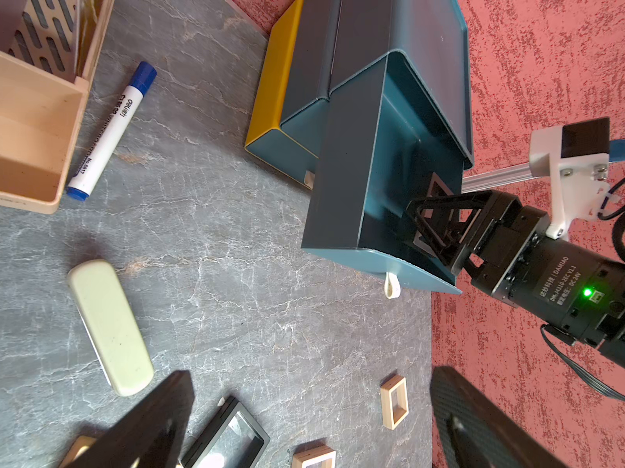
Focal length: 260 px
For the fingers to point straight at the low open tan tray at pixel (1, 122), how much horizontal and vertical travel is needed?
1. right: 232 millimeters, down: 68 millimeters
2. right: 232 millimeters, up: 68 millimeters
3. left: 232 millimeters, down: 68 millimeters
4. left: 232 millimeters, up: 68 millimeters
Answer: 4
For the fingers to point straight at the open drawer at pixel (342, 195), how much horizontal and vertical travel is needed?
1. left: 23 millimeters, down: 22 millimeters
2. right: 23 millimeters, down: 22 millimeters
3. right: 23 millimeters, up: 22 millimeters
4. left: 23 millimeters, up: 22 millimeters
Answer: 3
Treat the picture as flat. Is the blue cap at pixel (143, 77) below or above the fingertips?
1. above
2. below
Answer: 1
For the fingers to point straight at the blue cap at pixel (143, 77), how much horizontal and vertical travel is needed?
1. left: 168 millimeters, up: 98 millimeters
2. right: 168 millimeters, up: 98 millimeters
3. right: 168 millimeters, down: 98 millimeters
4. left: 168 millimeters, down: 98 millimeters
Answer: 1
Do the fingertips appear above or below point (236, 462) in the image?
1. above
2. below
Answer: 1
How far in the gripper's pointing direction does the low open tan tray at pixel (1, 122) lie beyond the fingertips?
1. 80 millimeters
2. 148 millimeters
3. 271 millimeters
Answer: 2
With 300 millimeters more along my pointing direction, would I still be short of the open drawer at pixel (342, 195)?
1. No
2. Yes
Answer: 1
